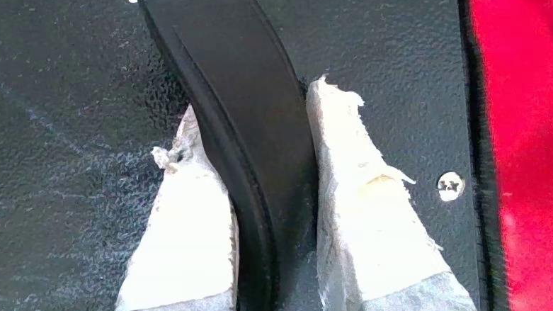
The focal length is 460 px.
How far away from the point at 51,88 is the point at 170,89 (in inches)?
1.39

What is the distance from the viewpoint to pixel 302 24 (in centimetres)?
14.8

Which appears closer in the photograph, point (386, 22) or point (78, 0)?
point (78, 0)

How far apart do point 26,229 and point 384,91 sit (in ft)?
0.396

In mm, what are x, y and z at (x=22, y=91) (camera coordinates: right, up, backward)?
(-76, 19, -128)

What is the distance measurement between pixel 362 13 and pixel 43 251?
4.98 inches

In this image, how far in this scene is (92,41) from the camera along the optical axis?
0.132 meters

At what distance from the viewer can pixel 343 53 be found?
0.153 m

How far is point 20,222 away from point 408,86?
13.1 centimetres

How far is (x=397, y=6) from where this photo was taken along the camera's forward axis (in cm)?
15.8

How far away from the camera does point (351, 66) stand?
15.4cm

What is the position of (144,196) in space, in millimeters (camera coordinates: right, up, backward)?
(-41, -13, -138)

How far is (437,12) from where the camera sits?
6.39 inches

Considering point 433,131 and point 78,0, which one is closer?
point 78,0

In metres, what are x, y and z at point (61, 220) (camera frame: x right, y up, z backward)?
(-0.065, -0.020, -0.133)

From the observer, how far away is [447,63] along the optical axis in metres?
0.165

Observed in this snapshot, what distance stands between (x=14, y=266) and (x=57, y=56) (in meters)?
0.064

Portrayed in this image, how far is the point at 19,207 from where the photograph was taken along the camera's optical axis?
0.130 m

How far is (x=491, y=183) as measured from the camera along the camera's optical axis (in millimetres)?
170

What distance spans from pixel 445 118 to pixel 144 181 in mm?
103
